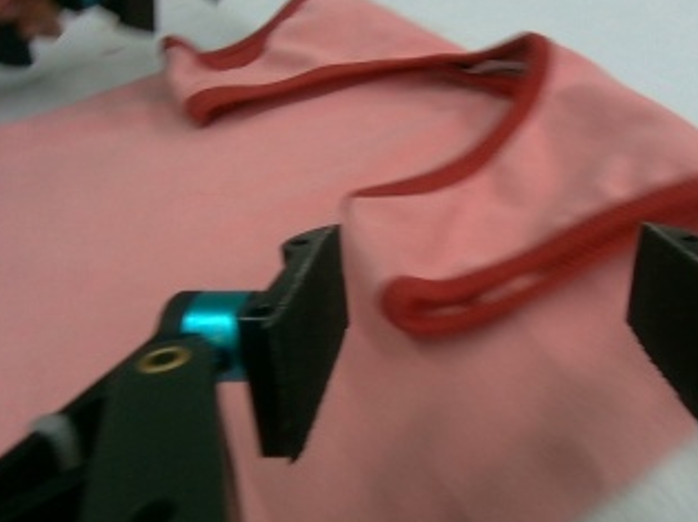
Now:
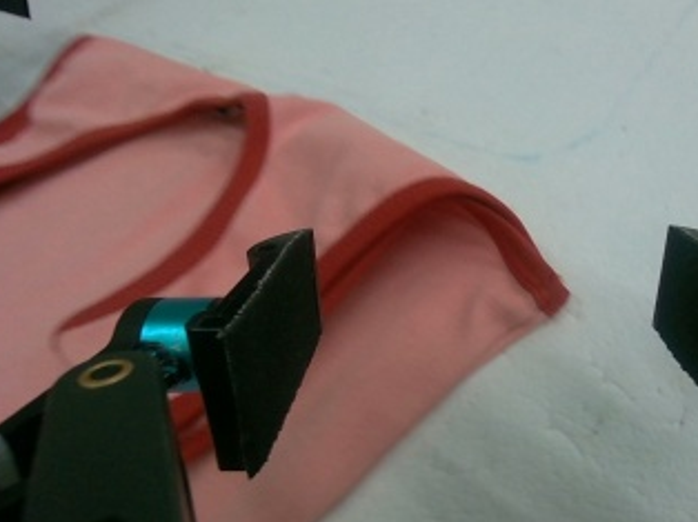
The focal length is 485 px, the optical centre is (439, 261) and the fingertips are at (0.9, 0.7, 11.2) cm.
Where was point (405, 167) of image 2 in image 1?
out of view
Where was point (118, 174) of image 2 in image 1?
[350, 113]
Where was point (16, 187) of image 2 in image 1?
[248, 109]
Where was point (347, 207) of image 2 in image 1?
[638, 172]
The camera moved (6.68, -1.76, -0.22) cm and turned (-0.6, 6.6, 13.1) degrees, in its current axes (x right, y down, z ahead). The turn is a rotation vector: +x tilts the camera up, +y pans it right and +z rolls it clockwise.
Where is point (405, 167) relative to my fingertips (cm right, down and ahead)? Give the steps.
Same point in image 1: out of view, so can't triangulate
Depth by eye ≈ 16.6 cm
Right of the camera = (x − centre x) × depth ÷ focal length = (405 − 439) × 16.6 ÷ 485 = -1.2 cm
Down from the camera = (y − centre y) × depth ÷ focal length = (167 − 261) × 16.6 ÷ 485 = -3.2 cm
Offset = (right, down, depth) − fingertips = (-1.2, -3.2, 16.6) − (0.9, 0.7, 11.2) = (-2.1, -3.9, 5.4) cm
Between the fingers? no
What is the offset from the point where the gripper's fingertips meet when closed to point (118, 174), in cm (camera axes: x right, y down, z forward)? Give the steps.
Same point in image 1: (350, 113)
Lens distortion: small
Without the rotation = (350, 113) rotated by (0.6, -6.6, -13.1) degrees = (257, 134)
Parallax in x = 257 − 118 = 139 px
Pixels from centre = 257 − 439 = -182 px
Depth = (focal length × move right − pixels from centre × move ahead) ÷ parallax = (485 × 6.68 − (-182) × (-0.22)) ÷ 139 = (3239.8 − 40.04) ÷ 139 = 3199.76 ÷ 139 = 23.0 cm
Right of the camera ≈ -15.4 cm
Down from the camera ≈ -4.2 cm
Offset = (right, down, depth) − fingertips = (-15.4, -4.2, 23.0) − (0.9, 0.7, 11.2) = (-16.3, -4.9, 11.8) cm
Between the fingers? no
